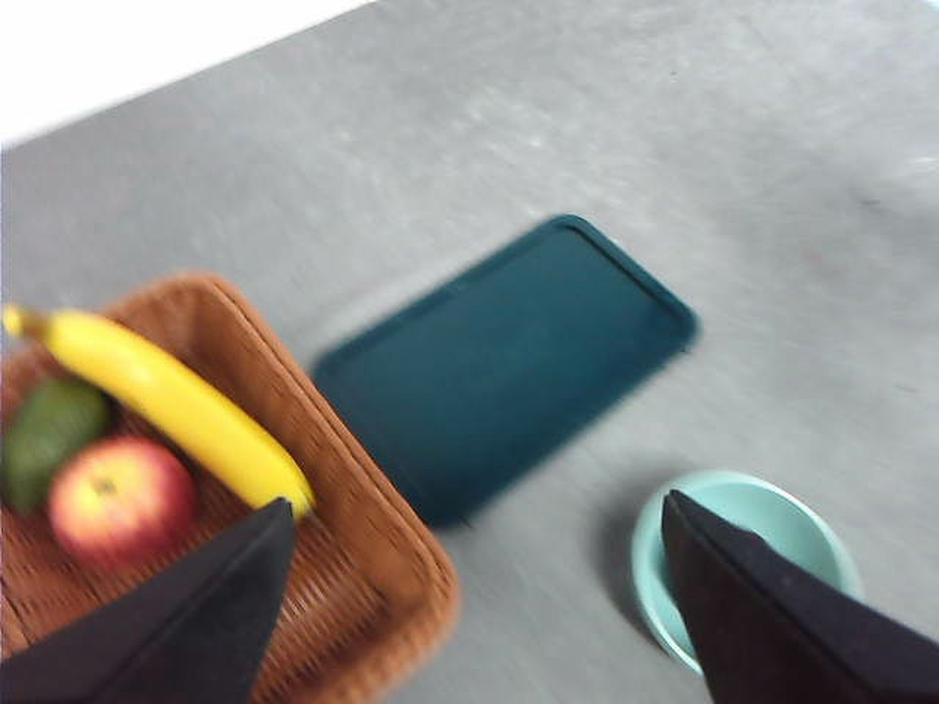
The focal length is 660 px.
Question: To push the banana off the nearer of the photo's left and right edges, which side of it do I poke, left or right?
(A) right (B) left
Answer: A

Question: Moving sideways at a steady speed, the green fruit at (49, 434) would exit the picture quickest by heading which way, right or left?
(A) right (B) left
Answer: B

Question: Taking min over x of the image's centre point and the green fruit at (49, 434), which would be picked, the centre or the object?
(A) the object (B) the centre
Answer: A

